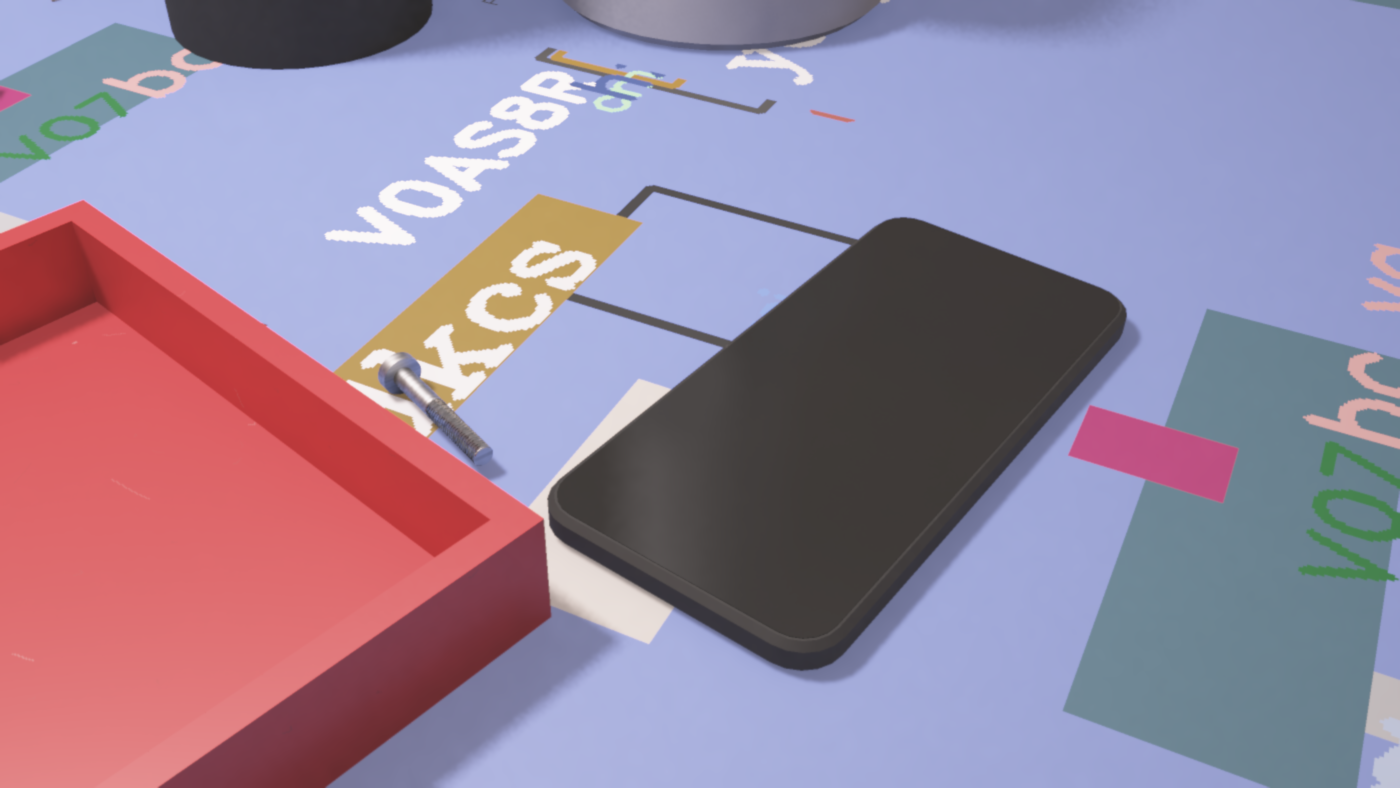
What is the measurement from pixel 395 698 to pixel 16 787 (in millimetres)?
63

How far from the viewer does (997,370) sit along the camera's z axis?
1.038ft

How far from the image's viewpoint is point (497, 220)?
37.8 cm

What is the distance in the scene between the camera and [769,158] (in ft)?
1.34

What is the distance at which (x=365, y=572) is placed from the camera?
0.27 m

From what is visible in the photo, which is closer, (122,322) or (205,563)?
(205,563)

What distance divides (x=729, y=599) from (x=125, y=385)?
0.15 meters

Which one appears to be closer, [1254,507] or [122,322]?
[1254,507]

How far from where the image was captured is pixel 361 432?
0.27 metres

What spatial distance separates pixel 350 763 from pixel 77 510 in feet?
0.29

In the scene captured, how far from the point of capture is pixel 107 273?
12.84 inches

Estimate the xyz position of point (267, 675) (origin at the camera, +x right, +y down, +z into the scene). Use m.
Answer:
(-0.069, 0.045, 0.222)

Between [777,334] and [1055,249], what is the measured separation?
0.09 m

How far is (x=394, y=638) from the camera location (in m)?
0.23

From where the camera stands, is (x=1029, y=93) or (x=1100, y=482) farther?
(x=1029, y=93)

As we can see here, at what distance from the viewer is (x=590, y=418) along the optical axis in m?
0.31

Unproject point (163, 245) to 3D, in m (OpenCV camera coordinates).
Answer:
(-0.141, -0.039, 0.366)

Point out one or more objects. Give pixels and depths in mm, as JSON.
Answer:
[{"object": "bolt", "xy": [409, 382], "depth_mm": 312}]
